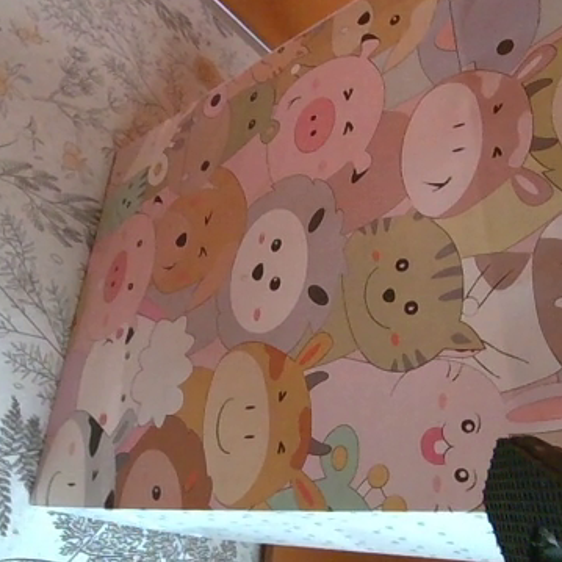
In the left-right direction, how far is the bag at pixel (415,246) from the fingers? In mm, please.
61 millimeters to the right.
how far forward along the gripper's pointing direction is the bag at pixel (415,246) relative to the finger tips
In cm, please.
About 10.2 centimeters.
